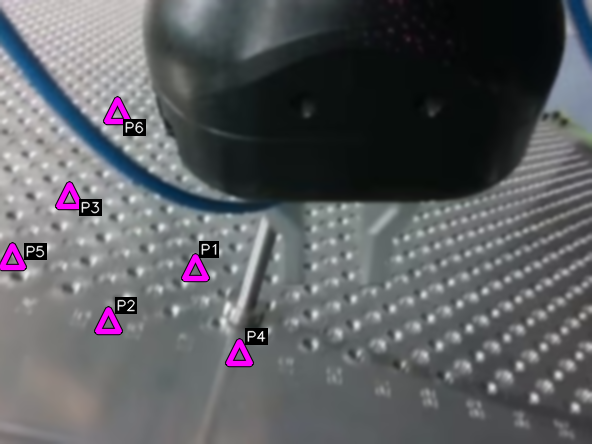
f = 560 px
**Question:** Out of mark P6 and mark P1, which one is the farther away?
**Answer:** Mark P6

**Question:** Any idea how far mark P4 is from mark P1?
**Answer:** 55 millimetres

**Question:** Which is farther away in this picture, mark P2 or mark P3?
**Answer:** Mark P3

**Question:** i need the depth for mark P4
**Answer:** 219 millimetres

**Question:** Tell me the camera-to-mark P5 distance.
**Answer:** 232 millimetres

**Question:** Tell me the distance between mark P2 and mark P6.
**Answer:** 222 millimetres

